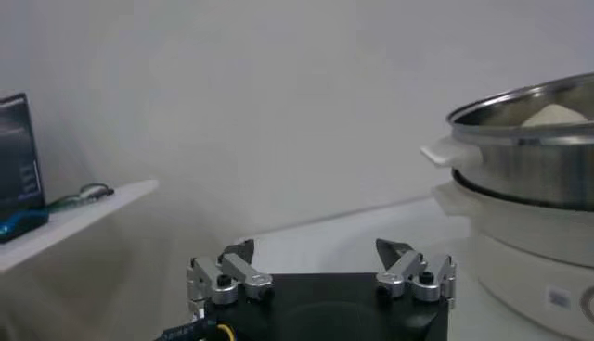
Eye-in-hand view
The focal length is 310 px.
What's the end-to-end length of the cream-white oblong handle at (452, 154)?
The physical length of the cream-white oblong handle at (452, 154) comes to roughly 70 mm.
